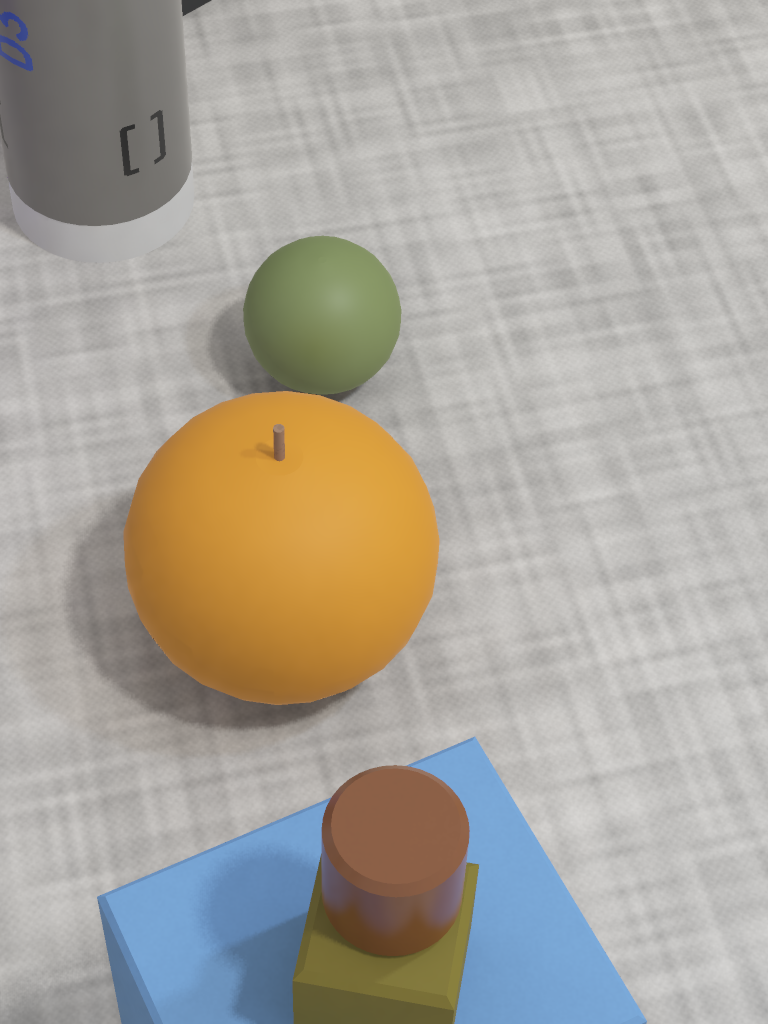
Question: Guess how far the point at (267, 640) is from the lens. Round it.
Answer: 46 cm

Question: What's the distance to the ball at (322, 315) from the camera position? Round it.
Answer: 53 cm

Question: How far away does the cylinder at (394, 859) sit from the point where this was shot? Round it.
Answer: 28 cm

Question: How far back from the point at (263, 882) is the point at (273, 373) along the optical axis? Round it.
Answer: 21 cm

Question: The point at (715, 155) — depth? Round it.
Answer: 62 cm

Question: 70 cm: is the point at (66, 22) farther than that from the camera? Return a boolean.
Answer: false

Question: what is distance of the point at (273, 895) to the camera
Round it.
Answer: 33 cm

